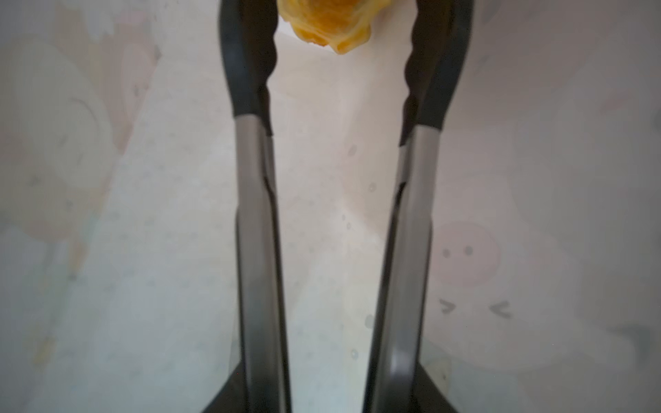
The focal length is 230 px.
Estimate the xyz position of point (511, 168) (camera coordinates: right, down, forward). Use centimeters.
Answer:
(9.5, -1.5, 11.9)

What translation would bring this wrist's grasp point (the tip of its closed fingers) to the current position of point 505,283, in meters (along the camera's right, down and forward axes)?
(0.105, -0.005, 0.040)

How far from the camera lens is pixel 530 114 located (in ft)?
0.357

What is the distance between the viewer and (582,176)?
0.101 meters

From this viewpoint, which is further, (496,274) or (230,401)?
(496,274)

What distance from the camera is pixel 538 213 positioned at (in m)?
0.115

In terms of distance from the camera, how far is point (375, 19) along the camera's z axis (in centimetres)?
15.6

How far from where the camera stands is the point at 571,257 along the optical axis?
0.361 feet

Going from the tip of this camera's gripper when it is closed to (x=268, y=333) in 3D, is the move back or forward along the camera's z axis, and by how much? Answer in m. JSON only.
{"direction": "back", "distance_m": 0.039}

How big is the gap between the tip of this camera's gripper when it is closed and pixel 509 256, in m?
0.111

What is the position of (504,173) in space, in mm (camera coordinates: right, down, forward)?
(94, -13, 122)

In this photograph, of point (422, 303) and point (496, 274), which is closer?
point (422, 303)

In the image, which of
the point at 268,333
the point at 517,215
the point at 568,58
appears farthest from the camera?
the point at 517,215

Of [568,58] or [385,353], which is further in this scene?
[568,58]

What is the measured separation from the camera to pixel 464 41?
61 mm

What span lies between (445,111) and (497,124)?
83mm

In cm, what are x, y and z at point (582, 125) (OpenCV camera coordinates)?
(10.8, -2.9, 9.7)

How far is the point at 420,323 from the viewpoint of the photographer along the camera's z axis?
0.193 feet

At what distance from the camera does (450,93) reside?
0.061m

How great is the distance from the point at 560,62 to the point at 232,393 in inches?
6.48

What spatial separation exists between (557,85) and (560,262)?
78 mm

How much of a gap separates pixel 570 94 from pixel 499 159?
0.035 meters

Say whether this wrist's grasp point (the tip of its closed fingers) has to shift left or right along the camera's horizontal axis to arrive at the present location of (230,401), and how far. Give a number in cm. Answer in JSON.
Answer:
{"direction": "left", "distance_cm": 2.3}

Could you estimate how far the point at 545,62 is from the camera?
10.1 centimetres

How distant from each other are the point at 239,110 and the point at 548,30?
5.15 inches

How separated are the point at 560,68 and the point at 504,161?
4.1 cm

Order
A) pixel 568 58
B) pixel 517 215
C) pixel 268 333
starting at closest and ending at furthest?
pixel 268 333 → pixel 568 58 → pixel 517 215
